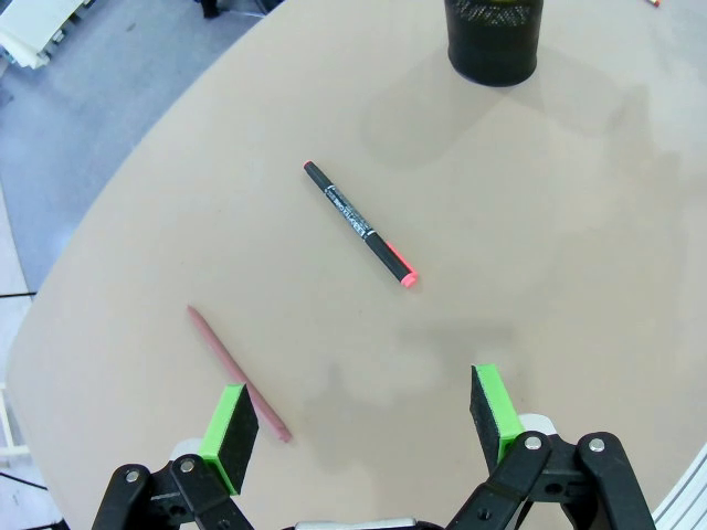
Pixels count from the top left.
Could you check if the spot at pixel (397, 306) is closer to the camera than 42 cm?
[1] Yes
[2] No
1

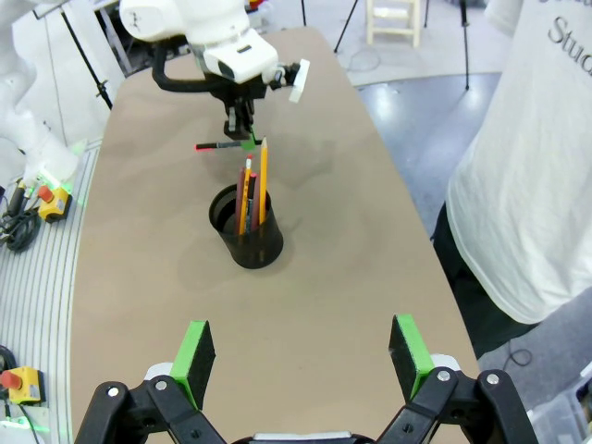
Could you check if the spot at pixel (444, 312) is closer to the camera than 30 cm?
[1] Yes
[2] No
2

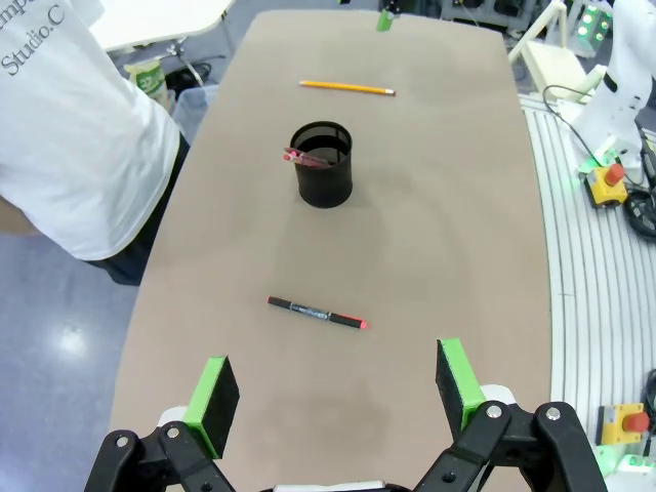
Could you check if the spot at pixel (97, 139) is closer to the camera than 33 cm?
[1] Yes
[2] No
2

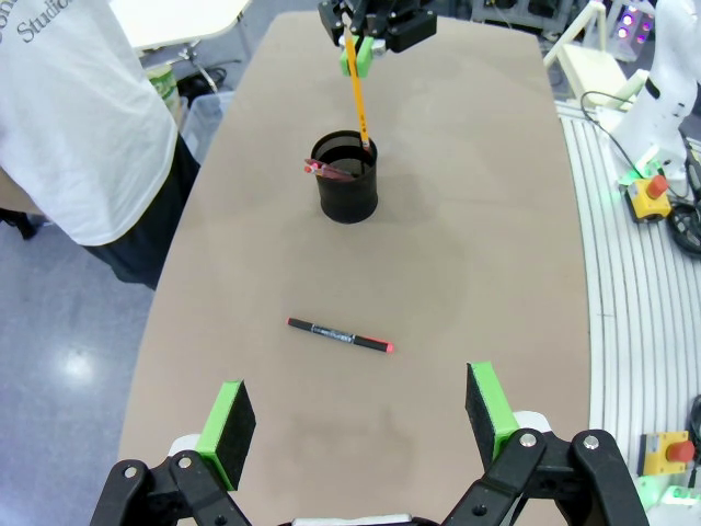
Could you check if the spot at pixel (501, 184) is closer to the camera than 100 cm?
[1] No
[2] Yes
2

